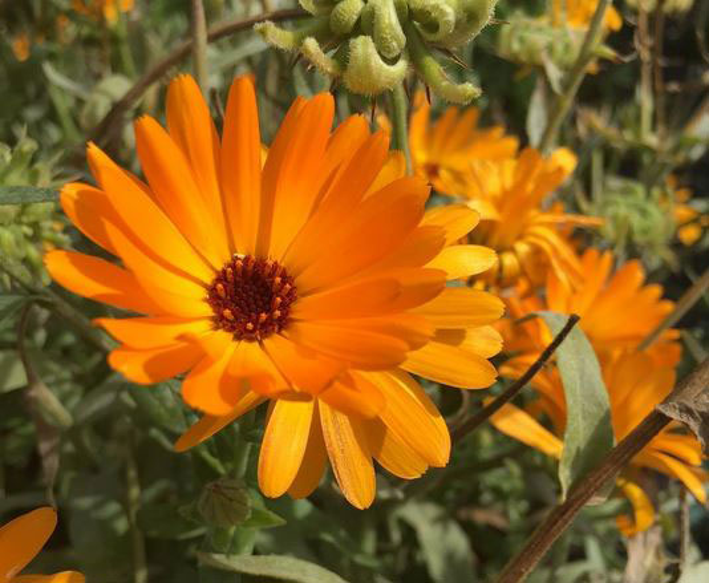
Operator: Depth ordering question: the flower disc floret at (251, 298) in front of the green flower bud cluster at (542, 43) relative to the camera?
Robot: Yes
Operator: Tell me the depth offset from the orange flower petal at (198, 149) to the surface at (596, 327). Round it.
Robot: 0.08 m
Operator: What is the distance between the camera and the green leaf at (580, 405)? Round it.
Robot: 0.23 m
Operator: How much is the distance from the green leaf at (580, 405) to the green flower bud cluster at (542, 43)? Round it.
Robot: 0.10 m
